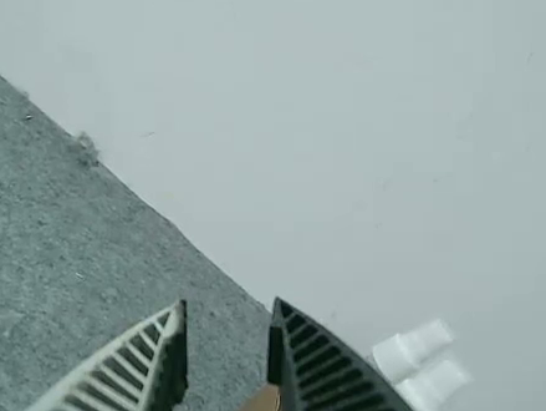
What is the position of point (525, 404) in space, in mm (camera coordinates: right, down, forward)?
(225, 177, 512)

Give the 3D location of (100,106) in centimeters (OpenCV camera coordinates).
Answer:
(-14.2, -8.1, 46.6)

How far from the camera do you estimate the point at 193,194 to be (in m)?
0.483

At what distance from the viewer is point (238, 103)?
454 mm

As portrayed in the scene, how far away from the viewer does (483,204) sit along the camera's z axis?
451mm

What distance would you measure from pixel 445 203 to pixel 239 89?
18.6 centimetres

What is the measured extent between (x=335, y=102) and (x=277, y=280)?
0.163 meters

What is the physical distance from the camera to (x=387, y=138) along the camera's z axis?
0.445m

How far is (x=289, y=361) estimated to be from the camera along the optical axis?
0.358 ft

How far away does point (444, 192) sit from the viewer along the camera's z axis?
1.483 ft

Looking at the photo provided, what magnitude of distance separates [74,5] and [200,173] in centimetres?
16.2

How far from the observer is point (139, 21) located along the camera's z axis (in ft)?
1.458

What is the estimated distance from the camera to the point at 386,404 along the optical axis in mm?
94

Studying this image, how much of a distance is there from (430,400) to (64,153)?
311 mm

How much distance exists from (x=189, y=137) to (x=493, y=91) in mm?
233

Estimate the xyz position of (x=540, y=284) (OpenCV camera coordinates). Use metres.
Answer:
(0.216, 0.064, 0.469)

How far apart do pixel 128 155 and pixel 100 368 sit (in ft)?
1.298

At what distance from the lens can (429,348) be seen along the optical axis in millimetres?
278
